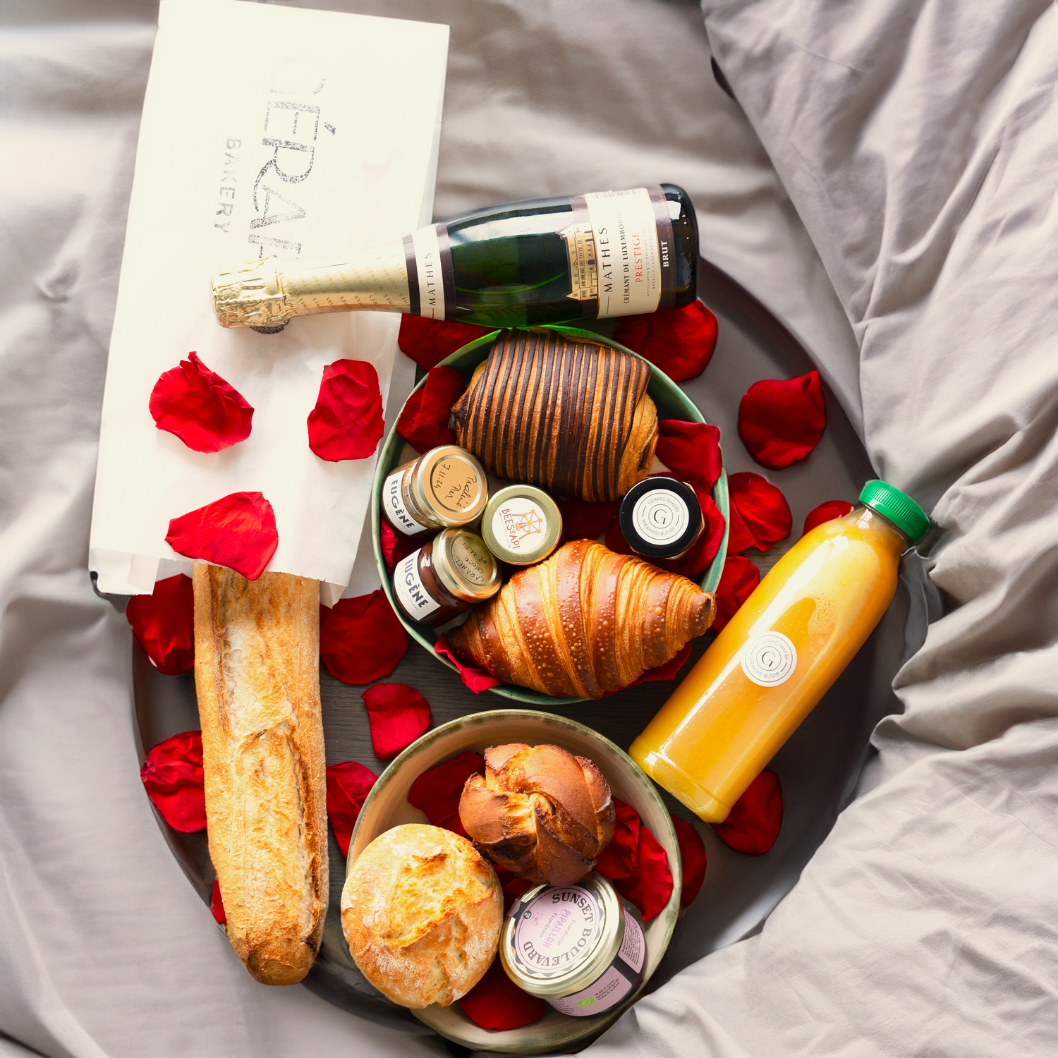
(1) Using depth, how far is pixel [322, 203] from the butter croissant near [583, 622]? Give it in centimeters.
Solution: about 31.8 cm
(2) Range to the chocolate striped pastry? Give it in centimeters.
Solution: about 68.9 cm
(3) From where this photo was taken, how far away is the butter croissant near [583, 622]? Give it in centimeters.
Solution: about 67.3 cm
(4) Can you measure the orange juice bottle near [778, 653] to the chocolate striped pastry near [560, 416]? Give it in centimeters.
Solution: about 19.5 cm
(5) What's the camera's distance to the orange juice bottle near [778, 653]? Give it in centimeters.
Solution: about 69.8 cm
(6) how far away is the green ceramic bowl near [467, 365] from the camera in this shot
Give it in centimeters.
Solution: about 73.2 cm
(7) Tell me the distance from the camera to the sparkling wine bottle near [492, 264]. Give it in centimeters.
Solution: about 70.0 cm
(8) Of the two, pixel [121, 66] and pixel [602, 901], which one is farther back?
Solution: pixel [121, 66]
